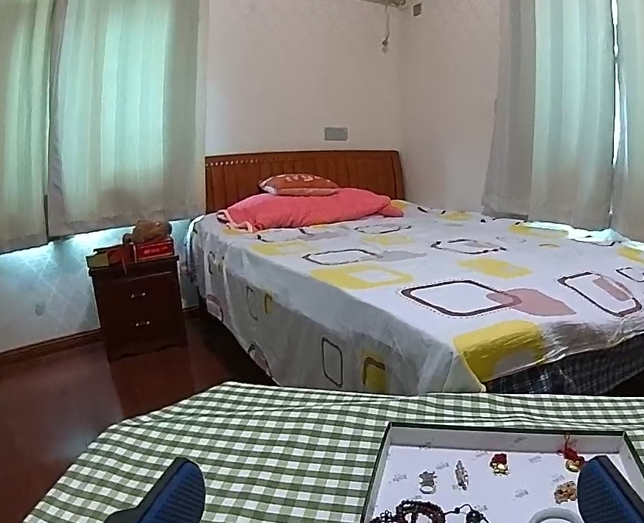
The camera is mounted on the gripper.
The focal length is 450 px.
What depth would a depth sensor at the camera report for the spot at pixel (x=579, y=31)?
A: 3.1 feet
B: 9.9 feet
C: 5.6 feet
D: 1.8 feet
C
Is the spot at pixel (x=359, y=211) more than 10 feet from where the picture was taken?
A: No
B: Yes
A
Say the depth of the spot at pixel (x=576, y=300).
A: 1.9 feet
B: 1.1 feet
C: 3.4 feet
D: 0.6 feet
C
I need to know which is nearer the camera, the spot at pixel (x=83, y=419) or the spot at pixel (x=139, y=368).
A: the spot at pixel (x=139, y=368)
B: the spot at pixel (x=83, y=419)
B
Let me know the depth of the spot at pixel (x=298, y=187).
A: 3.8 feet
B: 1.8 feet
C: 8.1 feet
C
